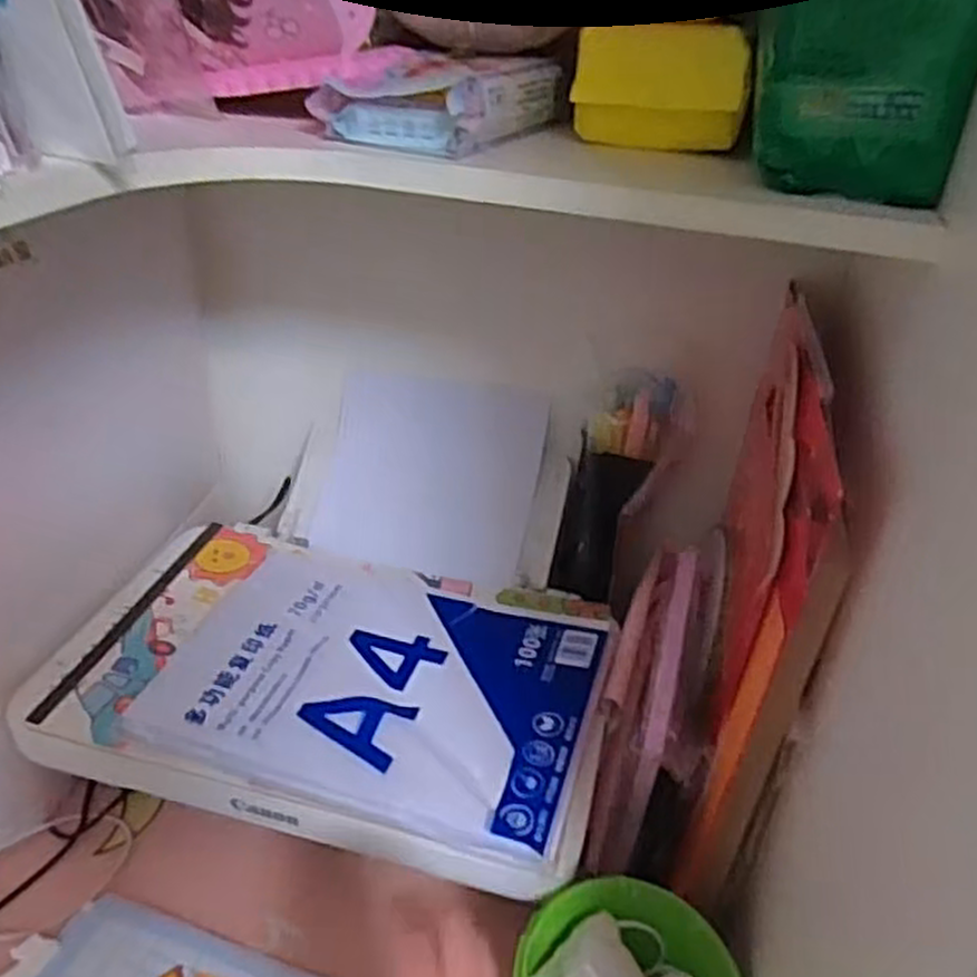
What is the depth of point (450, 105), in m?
0.508
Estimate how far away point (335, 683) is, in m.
0.636
